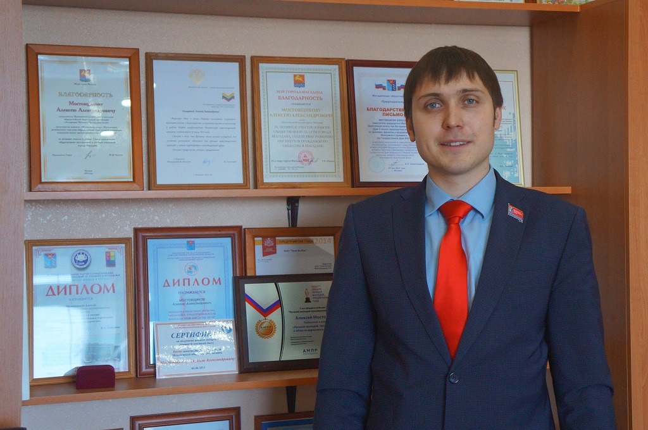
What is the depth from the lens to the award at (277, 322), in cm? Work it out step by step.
Edge pixels: (282, 274), (282, 370)
Physical size across the view ≈ 23.3 cm
Size in pixels = 370 - 274 = 96 px
Focal length ≈ 930 px
Distance = focal length × physical size / size in pixels = 930 × 23.3 / 96 = 225.7 cm
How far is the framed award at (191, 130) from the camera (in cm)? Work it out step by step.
Edge pixels: (197, 54), (197, 189)
Physical size across the view ≈ 31.8 cm
Size in pixels = 189 - 54 = 135 px
Distance = focal length × physical size / size in pixels = 930 × 31.8 / 135 = 219.1 cm
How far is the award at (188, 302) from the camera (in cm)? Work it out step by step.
Edge pixels: (186, 227), (186, 376)
Physical size across the view ≈ 35.2 cm
Size in pixels = 376 - 227 = 149 px
Distance = focal length × physical size / size in pixels = 930 × 35.2 / 149 = 219.7 cm
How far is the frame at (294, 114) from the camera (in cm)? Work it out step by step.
Edge pixels: (300, 57), (301, 188)
Physical size across the view ≈ 32.0 cm
Size in pixels = √((301 - 300)² + (188 - 57)²) = 131 px
Distance = focal length × physical size / size in pixels = 930 × 32.0 / 131 = 227.2 cm
